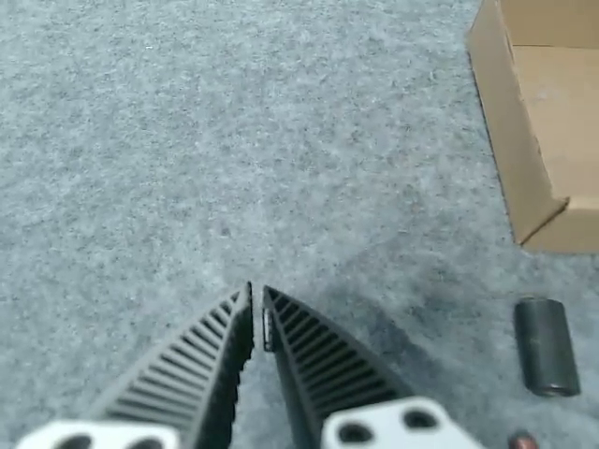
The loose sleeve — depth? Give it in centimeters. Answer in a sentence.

The loose sleeve is at a depth of 16.3 cm.

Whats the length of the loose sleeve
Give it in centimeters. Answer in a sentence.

A ruler laid along the loose sleeve would read about 3.8 cm.

